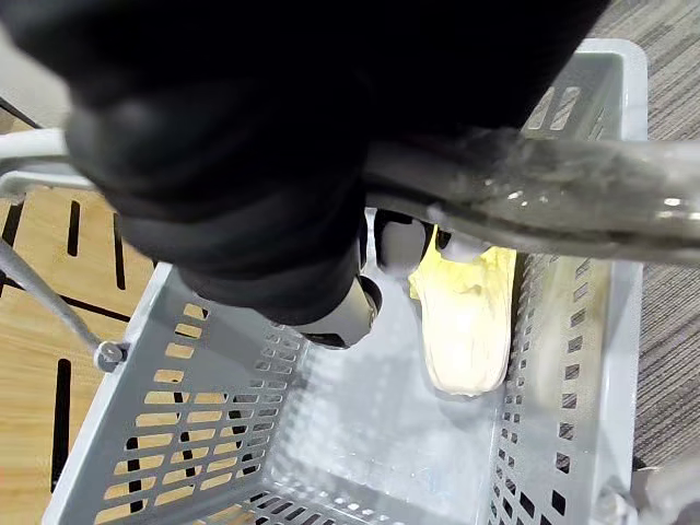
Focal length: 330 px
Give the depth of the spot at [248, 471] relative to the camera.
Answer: It's 32.9 centimetres away.
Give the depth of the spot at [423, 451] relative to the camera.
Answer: It's 29.0 centimetres away.
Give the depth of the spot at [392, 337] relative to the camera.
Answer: It's 32.4 centimetres away.
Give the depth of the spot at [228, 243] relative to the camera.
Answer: It's 5.7 centimetres away.
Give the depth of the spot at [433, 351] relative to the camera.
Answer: It's 26.1 centimetres away.
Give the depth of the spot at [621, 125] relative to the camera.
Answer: It's 13.6 centimetres away.
